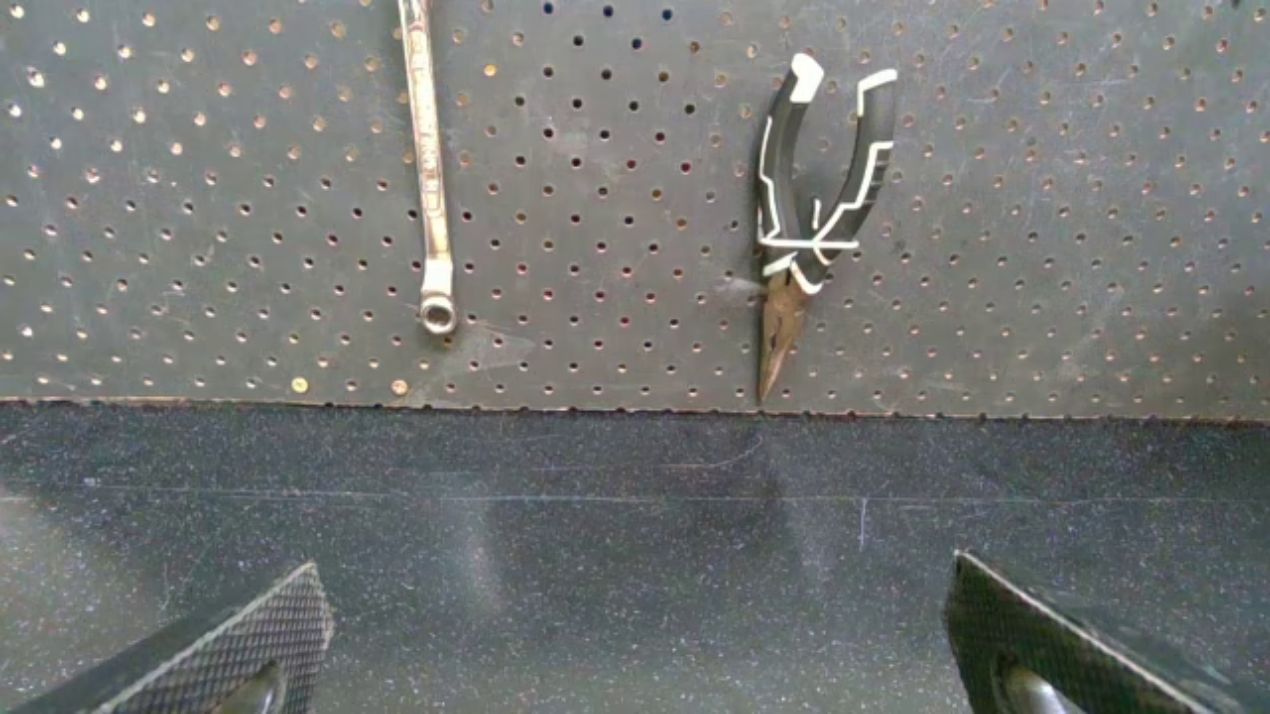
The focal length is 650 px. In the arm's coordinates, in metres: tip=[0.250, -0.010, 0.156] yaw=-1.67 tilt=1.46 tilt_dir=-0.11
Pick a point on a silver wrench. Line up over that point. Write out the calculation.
Silver wrench: at (439, 318)
Where the gripper would land: below the image
Gap right in the image ≈ -0.100 m
Gap up in the image ≈ 0.216 m
Image right, in the arm's axes = (cos(yaw), sin(yaw)) = (cos(-1.67), sin(-1.67)) = (-0.099, -0.995)
Image up, in the arm's axes = (-sin(yaw), cos(yaw)) = (0.995, -0.099)
Move = gap right · image right + gap up · image up = -0.100 · (-0.099, -0.995) + 0.216 · (0.995, -0.099) = (0.225, 0.078) m
New position = tip + move = (0.250, -0.010) + (0.225, 0.078) = (0.475, 0.068) m
Distance to move = √(0.225² + 0.078²) = 0.238 m
Lined up before the move (within 0.02 m)? 0.238 ≥ 0.02, so no
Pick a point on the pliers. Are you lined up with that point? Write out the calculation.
Pliers: at (800, 256)
Where the gripper would land: below the image
Gap right in the image ≈ 0.070 m
Gap up in the image ≈ 0.210 m
Image right, in the arm's axes = (cos(yaw), sin(yaw)) = (cos(-1.67), sin(-1.67)) = (-0.099, -0.995)
Image up, in the arm's axes = (-sin(yaw), cos(yaw)) = (0.995, -0.099)
Move = gap right · image right + gap up · image up = 0.070 · (-0.099, -0.995) + 0.210 · (0.995, -0.099) = (0.202, -0.090) m
New position = tip + move = (0.250, -0.010) + (0.202, -0.090) = (0.452, -0.100) m
Distance to move = √(0.202² + (-0.090)²) = 0.221 m
Lined up (within 0.02 m)? 0.221 ≥ 0.02, so no
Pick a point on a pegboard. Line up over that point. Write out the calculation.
Pegboard: at (1046, 290)
Where the gripper would land: below the image
Gap right in the image ≈ 0.214 m
Gap up in the image ≈ 0.255 m
Image right, in the arm's axes = (cos(yaw), sin(yaw)) = (cos(-1.67), sin(-1.67)) = (-0.099, -0.995)
Image up, in the arm's axes = (-sin(yaw), cos(yaw)) = (0.995, -0.099)
Move = gap right · image right + gap up · image up = 0.214 · (-0.099, -0.995) + 0.255 · (0.995, -0.099) = (0.233, -0.238) m
New position = tip + move = (0.250, -0.010) + (0.233, -0.238) = (0.483, -0.248) m
Distance to move = √(0.233² + (-0.238)²) = 0.333 m
Lined up before the move (within 0.02 m)? 0.333 ≥ 0.02, so no
